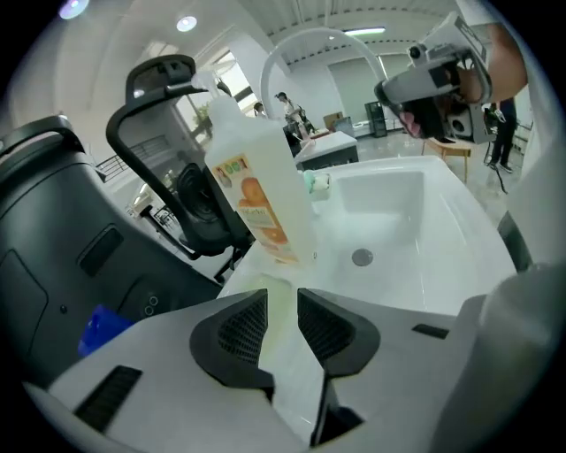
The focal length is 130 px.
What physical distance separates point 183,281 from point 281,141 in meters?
0.429

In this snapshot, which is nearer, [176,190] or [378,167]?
[378,167]

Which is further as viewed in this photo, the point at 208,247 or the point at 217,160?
the point at 208,247

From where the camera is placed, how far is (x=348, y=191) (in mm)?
402

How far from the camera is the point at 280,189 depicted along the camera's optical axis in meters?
0.144

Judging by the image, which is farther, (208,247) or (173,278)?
(208,247)

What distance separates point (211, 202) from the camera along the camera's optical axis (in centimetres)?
51.2

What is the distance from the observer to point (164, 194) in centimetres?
38.3

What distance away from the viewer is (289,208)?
0.158m

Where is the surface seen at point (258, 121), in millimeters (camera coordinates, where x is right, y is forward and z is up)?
(-27, 128, 117)

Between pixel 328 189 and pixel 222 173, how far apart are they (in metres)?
0.297

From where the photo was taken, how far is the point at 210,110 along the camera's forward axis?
0.371ft

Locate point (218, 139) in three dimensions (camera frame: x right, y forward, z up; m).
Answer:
(-0.070, 0.124, 0.095)

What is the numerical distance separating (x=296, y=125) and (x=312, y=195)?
0.997 metres

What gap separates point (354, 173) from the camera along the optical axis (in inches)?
15.16

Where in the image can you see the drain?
[362, 257]

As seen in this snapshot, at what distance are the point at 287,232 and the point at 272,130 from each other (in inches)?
4.84

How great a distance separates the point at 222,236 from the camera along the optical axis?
21.41 inches
